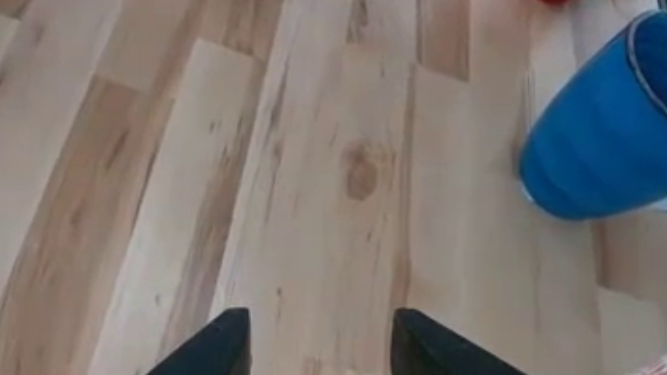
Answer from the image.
Q1. Work out how far the surface at (588, 366) is from the camera's viewpoint.
A: 0.482 m B: 0.679 m C: 0.243 m D: 0.342 m
A1. D

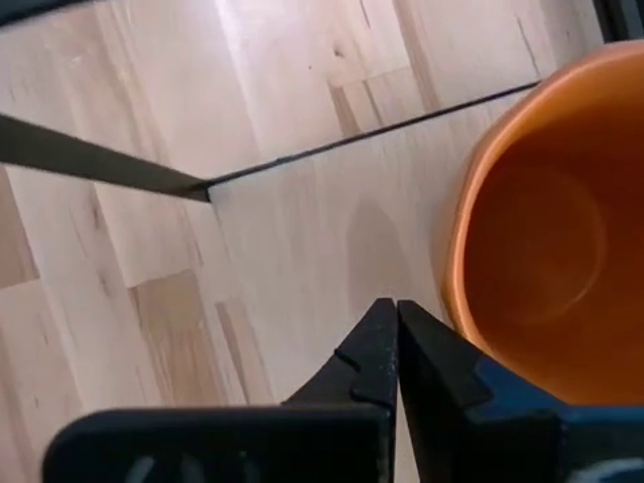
Q2. Work out how far the surface at (24, 246) is from the camera's viewpoint.
A: 0.125 m B: 0.063 m C: 0.248 m D: 0.492 m
A2. C

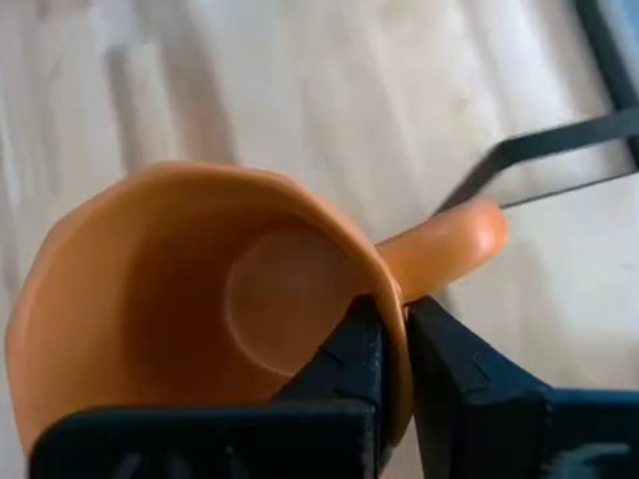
Q3. Work out how far the surface at (107, 75) is from the camera's viewpoint.
A: 0.363 m B: 0.212 m
A3. A

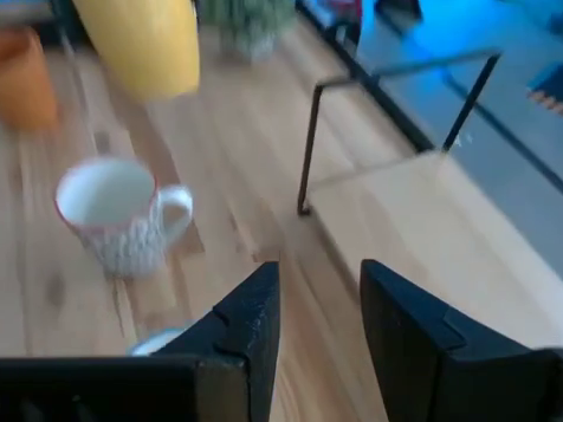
Q4. Work out how far the surface at (73, 188) is from the camera's viewpoint.
A: 0.341 m B: 0.538 m
A4. A

